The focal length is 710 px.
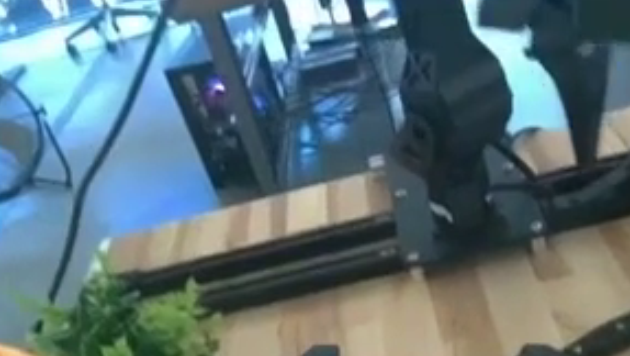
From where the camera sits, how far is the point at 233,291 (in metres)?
0.66

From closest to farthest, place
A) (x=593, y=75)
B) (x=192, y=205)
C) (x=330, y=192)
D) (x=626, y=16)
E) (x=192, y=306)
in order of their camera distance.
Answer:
(x=626, y=16)
(x=593, y=75)
(x=192, y=306)
(x=330, y=192)
(x=192, y=205)

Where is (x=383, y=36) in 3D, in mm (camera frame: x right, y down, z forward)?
(285, -572, 2971)

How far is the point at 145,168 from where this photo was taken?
10.301 ft

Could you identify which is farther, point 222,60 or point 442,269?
point 222,60

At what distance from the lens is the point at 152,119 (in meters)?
3.59

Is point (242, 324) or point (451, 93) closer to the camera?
point (451, 93)

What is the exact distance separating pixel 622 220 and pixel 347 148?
1.86 meters

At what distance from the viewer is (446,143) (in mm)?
571

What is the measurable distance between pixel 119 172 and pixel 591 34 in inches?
119.63

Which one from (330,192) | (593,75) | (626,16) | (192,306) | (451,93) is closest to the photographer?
(626,16)

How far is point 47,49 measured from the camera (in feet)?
15.62

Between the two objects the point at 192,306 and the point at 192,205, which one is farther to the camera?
the point at 192,205

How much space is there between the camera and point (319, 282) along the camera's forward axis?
641mm

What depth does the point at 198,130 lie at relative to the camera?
2641mm

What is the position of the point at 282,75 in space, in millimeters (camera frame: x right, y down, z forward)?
(-126, -404, 2953)

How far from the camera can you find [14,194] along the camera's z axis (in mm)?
3200

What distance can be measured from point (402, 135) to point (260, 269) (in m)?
0.19

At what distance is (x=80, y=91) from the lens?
168.61 inches

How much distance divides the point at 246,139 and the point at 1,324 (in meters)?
1.09

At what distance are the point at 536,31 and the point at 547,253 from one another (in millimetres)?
289

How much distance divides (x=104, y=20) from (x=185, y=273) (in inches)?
167.35

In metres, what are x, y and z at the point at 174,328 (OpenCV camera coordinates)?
(-0.087, 0.095, 0.447)
